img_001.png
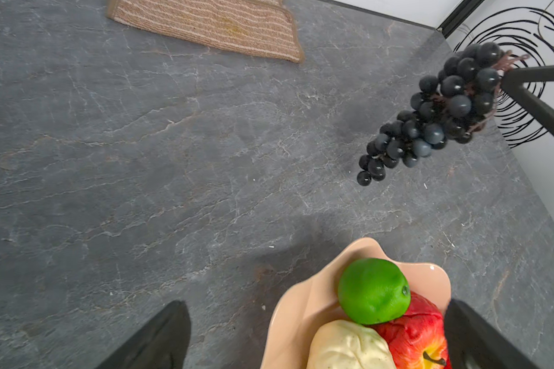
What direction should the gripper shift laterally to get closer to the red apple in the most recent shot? right
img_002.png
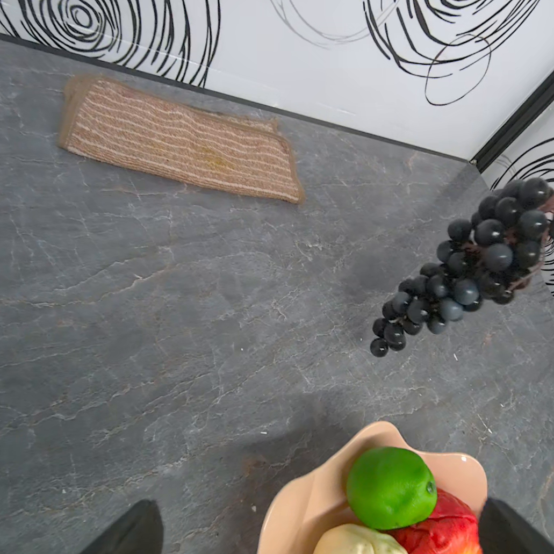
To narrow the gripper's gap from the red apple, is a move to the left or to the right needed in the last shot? right
